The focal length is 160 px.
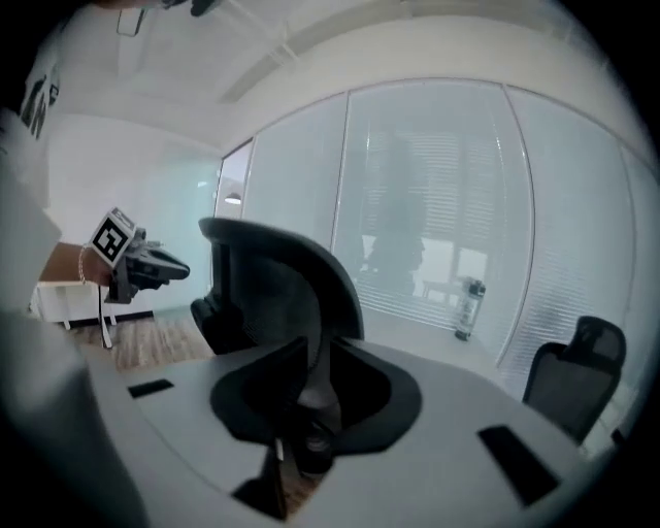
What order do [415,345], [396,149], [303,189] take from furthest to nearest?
1. [303,189]
2. [396,149]
3. [415,345]

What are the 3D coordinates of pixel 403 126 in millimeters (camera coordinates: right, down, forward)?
(451, -810, 696)

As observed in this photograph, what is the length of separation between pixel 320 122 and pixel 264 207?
85.3 centimetres

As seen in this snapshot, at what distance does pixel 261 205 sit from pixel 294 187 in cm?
40.5

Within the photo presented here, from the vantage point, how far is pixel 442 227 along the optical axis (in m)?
0.66

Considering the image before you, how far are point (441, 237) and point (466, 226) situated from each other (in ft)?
0.45

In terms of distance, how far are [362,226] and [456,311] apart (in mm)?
675

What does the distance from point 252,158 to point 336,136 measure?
1.04 meters

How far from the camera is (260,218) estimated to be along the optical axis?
1317 mm

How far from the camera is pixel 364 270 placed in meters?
0.87

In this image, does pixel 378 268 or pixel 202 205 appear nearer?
pixel 378 268

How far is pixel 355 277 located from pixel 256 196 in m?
1.20

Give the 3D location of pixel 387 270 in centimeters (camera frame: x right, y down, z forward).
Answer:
(31.9, 4.6, 80.6)

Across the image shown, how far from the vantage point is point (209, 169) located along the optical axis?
181.3 centimetres

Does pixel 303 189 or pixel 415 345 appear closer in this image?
pixel 415 345

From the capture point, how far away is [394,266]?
2.575ft

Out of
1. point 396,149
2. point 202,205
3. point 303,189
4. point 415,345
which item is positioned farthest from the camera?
point 202,205

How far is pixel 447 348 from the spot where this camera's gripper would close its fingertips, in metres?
0.71

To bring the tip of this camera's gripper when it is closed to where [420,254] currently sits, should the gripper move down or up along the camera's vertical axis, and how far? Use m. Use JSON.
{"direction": "up", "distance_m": 0.094}

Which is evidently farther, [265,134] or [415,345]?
[265,134]

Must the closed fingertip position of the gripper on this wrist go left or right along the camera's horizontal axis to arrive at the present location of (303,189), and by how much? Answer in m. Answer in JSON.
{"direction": "left", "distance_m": 0.170}

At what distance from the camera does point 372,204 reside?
82.8cm

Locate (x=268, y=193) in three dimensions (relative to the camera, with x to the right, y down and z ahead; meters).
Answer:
(-0.521, -0.606, 1.255)

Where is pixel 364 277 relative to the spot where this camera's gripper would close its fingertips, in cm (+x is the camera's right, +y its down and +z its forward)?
(21.5, 3.6, 76.2)

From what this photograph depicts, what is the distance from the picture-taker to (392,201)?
774 millimetres

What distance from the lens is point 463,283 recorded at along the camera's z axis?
0.61 meters

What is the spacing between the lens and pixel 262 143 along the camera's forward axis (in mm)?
1329
